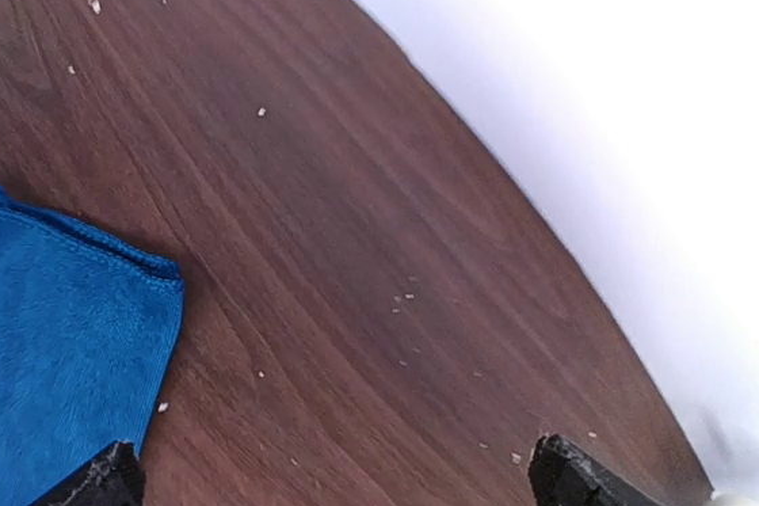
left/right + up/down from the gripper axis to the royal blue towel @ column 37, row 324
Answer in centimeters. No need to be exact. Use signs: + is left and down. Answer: (+14, +3)
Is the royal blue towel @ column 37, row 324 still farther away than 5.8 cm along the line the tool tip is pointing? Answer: Yes
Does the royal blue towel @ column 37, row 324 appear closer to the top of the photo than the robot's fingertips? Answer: Yes
